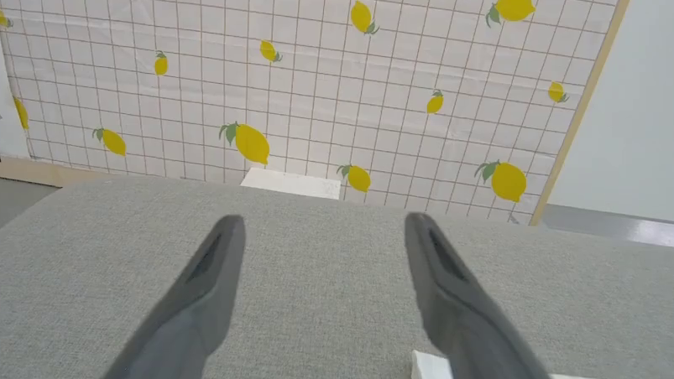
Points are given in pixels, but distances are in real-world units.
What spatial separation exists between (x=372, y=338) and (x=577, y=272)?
22.1cm

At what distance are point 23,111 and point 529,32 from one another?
1156mm

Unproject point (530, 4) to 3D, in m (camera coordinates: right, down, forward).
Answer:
(0.365, -0.352, 0.810)

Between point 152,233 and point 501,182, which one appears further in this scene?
point 501,182

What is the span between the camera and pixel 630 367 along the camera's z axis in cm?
28.7

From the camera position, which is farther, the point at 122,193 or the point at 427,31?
the point at 427,31

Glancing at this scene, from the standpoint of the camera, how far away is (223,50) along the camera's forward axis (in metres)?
0.870

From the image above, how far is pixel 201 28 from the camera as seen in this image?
2.789 ft

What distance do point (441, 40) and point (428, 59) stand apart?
0.136 feet

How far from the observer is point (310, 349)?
26.3 centimetres

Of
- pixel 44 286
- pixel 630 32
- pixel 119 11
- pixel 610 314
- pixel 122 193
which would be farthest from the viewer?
pixel 630 32

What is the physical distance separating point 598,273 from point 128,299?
0.402m

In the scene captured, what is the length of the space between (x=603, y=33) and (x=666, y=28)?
0.925ft

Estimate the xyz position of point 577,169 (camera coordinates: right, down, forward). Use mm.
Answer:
(640, -53, 1141)

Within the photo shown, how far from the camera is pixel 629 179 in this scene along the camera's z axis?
3.772 ft

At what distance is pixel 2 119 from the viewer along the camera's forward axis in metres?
0.967

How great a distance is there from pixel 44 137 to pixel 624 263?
1.188 m

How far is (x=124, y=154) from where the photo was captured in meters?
0.998

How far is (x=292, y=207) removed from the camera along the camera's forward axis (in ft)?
1.439

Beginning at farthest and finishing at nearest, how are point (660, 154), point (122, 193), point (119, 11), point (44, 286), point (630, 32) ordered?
point (660, 154) > point (630, 32) > point (119, 11) > point (122, 193) > point (44, 286)

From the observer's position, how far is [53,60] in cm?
89.2

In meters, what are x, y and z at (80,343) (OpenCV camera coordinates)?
(-0.163, 0.098, 0.246)

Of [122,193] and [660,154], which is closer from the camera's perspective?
[122,193]
